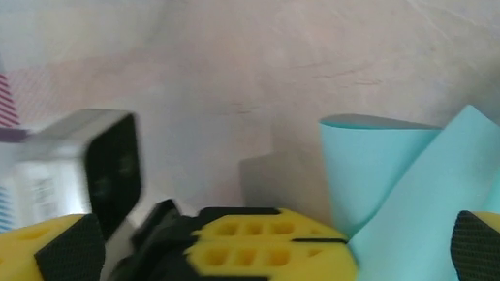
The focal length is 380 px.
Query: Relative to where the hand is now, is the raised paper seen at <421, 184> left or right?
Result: right
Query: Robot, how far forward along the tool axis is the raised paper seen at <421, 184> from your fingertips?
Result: approx. 3.4cm
